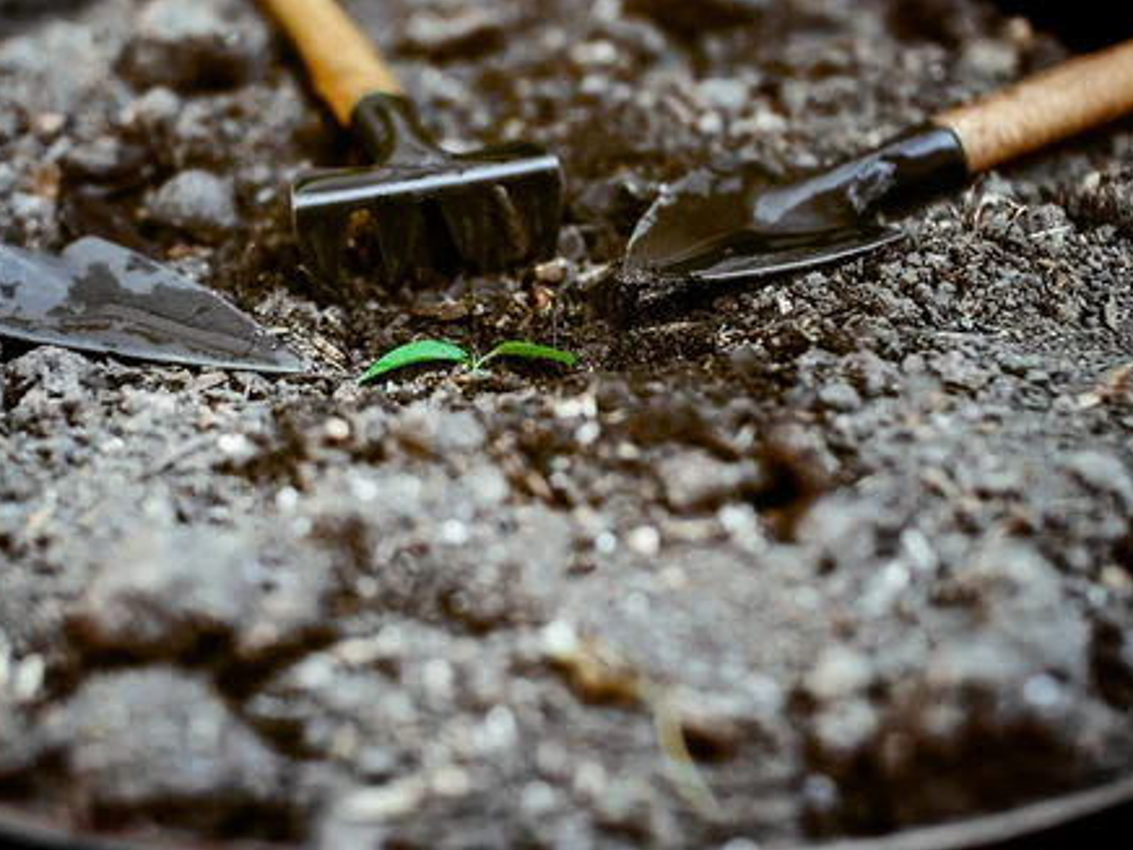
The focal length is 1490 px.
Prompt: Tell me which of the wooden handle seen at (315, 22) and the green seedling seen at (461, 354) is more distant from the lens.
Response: wooden handle

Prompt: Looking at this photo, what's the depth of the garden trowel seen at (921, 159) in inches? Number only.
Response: 13.1

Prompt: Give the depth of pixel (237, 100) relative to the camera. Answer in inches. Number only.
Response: 15.0

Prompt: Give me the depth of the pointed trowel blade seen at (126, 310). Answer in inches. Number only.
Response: 12.2

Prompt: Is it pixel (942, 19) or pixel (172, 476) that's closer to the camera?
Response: pixel (172, 476)

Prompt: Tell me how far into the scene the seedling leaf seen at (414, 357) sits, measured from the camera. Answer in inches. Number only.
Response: 11.8

